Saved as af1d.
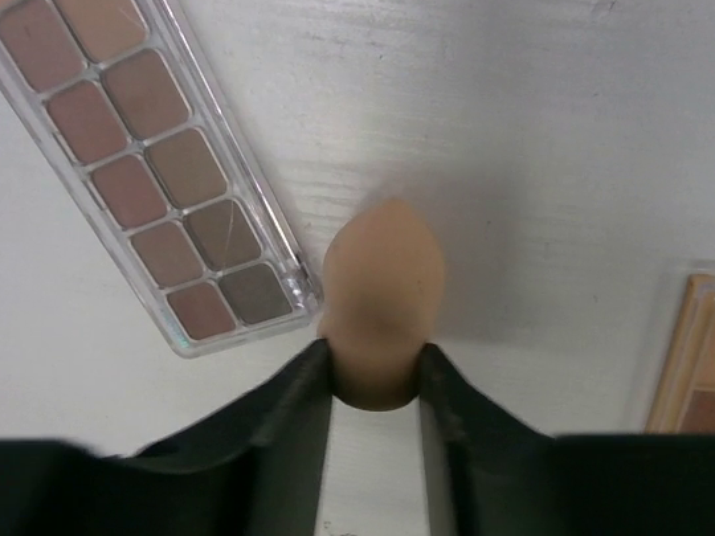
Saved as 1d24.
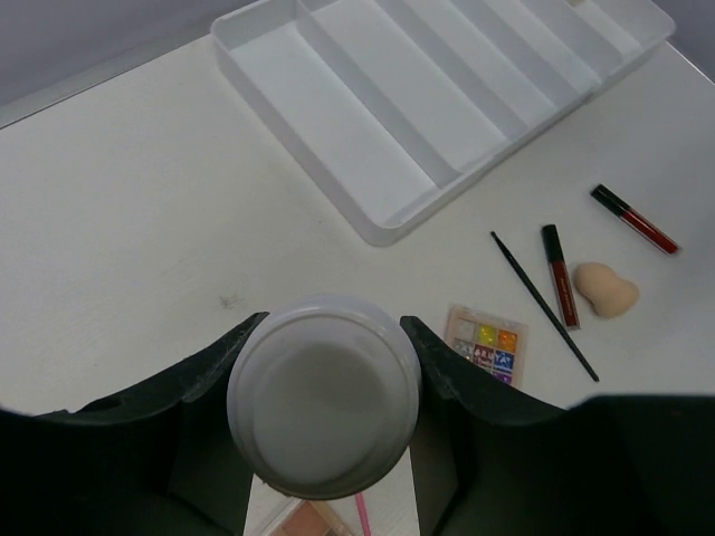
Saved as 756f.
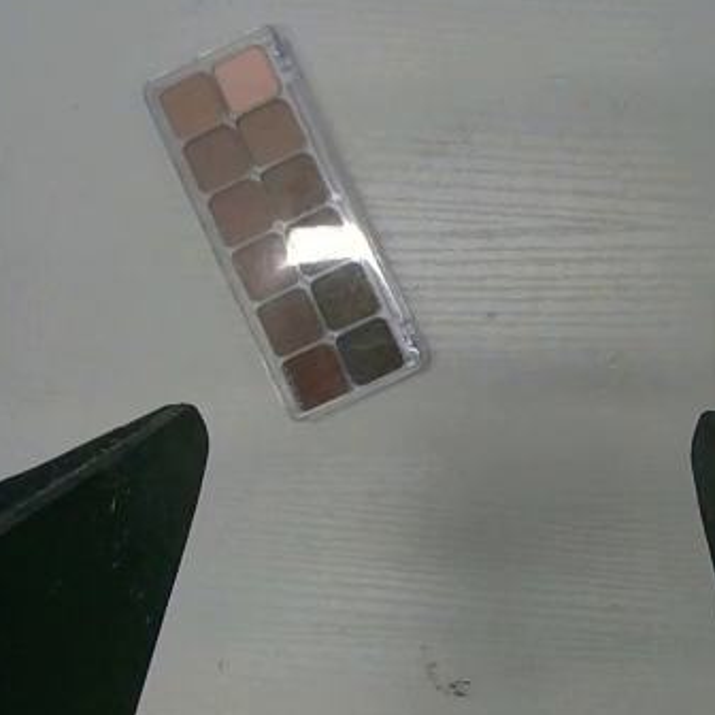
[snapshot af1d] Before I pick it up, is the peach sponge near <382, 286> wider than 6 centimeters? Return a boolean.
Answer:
False
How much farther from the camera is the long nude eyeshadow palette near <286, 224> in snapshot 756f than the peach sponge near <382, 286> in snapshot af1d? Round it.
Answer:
16 centimeters
